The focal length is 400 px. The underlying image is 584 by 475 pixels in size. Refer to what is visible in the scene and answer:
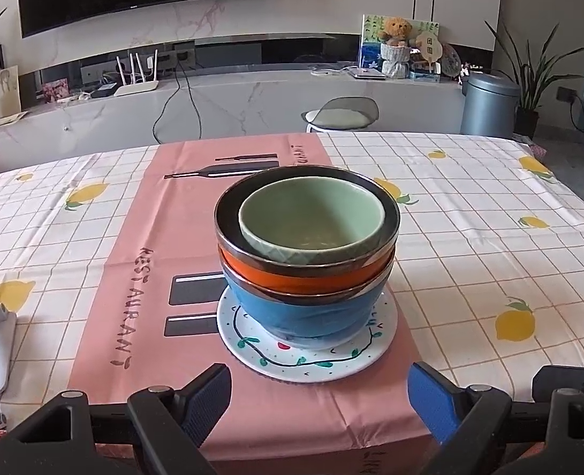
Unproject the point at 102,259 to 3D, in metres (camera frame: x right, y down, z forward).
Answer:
(-0.213, 0.021, 0.413)

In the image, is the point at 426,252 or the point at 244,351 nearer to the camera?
the point at 244,351

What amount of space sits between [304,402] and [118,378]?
15.0cm

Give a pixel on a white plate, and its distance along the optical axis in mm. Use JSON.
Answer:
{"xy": [312, 362], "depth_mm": 280}

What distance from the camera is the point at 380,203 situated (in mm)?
269

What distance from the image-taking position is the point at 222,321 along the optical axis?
0.308 metres

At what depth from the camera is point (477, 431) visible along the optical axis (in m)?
0.070

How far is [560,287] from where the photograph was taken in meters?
0.364

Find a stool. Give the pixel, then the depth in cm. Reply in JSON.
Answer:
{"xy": [341, 116], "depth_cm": 141.6}

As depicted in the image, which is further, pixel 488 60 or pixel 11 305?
pixel 488 60

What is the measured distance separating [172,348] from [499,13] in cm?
219.1

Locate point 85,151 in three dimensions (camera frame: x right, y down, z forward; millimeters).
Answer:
(-955, -414, 1650)

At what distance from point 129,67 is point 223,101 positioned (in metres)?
0.531

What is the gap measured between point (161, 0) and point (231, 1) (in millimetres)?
315

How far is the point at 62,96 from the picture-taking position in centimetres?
169.2

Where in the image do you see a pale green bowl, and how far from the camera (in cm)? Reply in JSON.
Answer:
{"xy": [312, 217], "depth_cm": 29.3}

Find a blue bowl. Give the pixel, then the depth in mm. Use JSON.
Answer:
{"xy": [312, 314], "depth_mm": 247}

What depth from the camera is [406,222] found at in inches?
18.46

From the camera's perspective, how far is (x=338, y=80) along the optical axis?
1612 mm

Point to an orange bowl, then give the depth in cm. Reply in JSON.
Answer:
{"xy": [306, 283], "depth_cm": 23.4}

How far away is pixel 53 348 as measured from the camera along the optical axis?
0.306 metres

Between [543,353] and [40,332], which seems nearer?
[543,353]
